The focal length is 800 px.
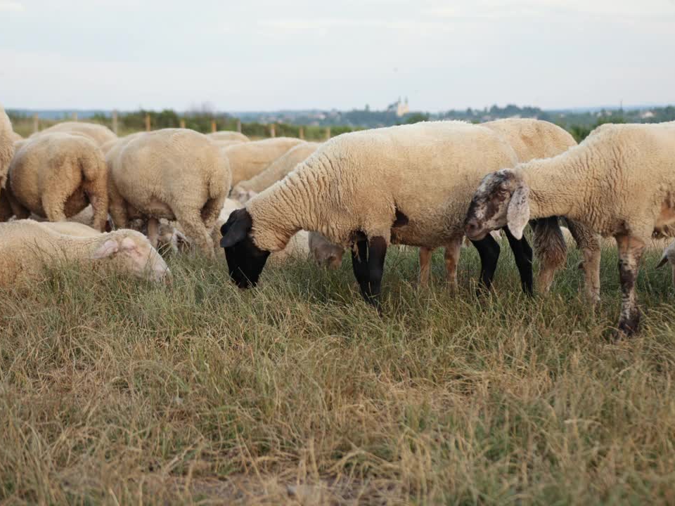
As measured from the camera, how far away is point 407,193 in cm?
596

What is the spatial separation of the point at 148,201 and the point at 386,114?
176 ft

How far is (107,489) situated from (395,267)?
417 cm

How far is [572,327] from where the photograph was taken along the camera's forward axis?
17.5ft

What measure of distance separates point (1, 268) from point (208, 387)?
318cm

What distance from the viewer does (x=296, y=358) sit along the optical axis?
5.03 meters

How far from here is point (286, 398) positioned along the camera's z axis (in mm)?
4389

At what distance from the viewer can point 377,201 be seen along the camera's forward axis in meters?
5.95

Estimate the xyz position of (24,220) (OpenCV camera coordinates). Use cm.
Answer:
(-288, -30, 754)

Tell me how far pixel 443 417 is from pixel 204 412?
50.9 inches

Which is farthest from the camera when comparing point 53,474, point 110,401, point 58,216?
point 58,216

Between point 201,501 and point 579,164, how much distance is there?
3.46 metres

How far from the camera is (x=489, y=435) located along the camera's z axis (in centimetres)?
398

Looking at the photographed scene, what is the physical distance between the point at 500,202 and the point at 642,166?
0.96m

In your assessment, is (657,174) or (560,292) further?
(560,292)

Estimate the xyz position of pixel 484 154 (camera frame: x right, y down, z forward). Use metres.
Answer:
(1.12, -0.76, 6.09)

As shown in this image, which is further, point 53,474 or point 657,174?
point 657,174

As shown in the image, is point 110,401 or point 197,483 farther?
point 110,401

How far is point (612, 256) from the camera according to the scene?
7771mm

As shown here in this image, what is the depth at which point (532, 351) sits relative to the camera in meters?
4.79

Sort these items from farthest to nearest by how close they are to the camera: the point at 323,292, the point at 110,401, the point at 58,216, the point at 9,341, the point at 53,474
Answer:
the point at 58,216 → the point at 323,292 → the point at 9,341 → the point at 110,401 → the point at 53,474

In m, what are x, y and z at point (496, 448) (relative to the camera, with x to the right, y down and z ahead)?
(0.76, 0.94, 3.80)

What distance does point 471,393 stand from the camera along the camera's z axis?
4686 millimetres
